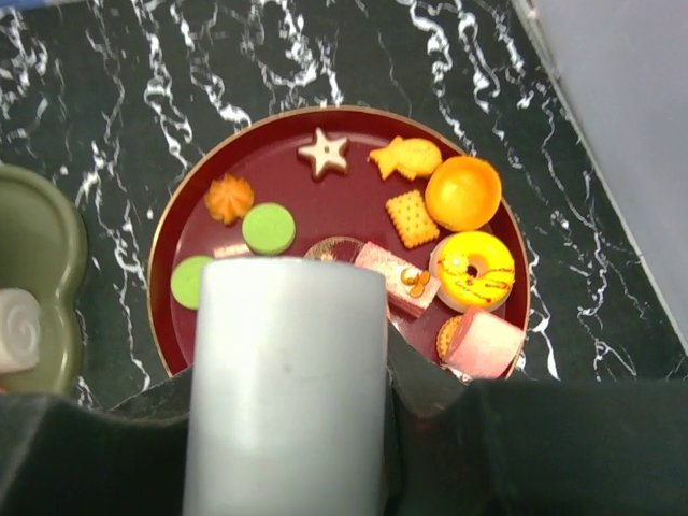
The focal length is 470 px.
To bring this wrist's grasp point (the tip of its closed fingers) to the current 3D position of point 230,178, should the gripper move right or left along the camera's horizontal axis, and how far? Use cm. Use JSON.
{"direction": "left", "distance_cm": 9.1}

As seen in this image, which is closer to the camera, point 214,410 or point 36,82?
point 214,410

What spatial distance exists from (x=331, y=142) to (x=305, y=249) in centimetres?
10.2

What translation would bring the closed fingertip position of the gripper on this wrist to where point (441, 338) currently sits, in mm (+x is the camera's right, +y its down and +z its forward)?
(85, 45, 221)

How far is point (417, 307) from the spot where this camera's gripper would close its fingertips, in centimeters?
21.7

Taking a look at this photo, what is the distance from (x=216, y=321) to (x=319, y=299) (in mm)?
19

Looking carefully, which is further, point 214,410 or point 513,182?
point 513,182

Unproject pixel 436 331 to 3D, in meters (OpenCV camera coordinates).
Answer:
(0.076, 0.060, 0.380)

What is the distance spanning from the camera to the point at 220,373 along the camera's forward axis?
3.21 inches

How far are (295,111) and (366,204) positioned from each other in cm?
10.4

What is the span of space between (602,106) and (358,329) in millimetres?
480

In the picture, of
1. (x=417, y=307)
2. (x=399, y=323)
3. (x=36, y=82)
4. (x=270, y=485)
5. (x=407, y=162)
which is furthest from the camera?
(x=36, y=82)

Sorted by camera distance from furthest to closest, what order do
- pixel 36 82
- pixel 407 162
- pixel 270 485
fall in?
pixel 36 82 → pixel 407 162 → pixel 270 485

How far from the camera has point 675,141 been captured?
386 mm

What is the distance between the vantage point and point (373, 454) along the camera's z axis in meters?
0.09

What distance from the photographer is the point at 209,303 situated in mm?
89

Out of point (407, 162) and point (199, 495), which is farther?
point (407, 162)

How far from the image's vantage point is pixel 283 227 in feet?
1.29

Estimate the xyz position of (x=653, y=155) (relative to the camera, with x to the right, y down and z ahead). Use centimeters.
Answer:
(27.6, -9.2, 41.2)

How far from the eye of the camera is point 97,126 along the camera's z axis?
1.409ft

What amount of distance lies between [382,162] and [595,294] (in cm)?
21.8

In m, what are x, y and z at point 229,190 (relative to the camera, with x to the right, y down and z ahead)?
(-0.097, -0.057, 0.398)

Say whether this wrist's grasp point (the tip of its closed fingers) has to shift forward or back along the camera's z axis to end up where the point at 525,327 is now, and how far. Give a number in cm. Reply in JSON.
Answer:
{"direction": "forward", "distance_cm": 21.0}

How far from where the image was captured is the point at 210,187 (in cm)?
40.8

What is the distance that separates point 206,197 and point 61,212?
0.12 meters

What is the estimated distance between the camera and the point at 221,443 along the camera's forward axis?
0.255ft

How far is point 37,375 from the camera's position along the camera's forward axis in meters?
0.09
